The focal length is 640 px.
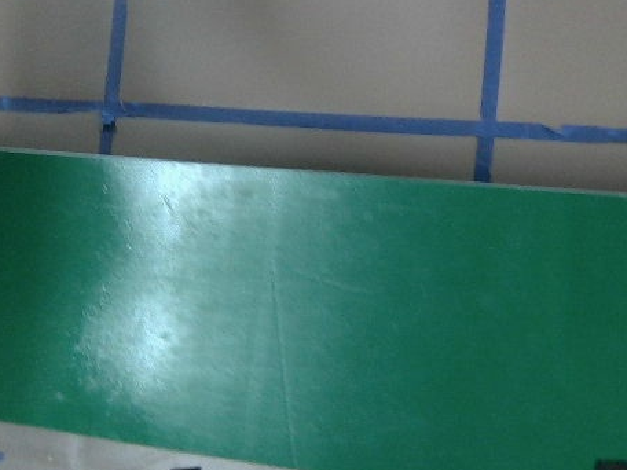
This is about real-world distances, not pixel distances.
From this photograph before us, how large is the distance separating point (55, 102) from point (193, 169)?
162mm

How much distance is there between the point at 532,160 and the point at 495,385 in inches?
5.64

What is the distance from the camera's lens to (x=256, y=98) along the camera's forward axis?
1.347ft

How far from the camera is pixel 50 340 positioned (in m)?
0.356

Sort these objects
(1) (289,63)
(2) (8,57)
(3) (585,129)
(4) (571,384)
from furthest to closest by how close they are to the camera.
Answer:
(2) (8,57), (1) (289,63), (3) (585,129), (4) (571,384)

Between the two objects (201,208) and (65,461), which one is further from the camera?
(65,461)

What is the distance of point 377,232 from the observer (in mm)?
316

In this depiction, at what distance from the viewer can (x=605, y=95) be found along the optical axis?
362 mm

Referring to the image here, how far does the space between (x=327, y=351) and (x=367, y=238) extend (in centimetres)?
6.0

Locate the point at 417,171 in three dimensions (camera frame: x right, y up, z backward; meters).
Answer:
(0.063, 0.039, -0.385)

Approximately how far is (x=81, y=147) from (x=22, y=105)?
0.054 metres

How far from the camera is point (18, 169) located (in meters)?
0.364

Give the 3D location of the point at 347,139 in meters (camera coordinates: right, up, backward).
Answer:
(0.021, 0.059, -0.396)

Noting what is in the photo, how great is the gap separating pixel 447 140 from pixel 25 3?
30.5 centimetres

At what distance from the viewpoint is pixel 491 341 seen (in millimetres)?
300

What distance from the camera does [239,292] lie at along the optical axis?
0.332m

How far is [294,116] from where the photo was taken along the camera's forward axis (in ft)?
1.326

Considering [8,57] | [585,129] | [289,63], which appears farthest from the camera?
[8,57]

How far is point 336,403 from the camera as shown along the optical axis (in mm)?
315

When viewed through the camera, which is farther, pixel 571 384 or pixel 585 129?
pixel 585 129

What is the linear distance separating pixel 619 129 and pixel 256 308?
0.230 m

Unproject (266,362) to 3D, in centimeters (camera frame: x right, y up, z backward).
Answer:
(-2.4, -6.5, -32.6)

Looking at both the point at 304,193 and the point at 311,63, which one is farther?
the point at 311,63
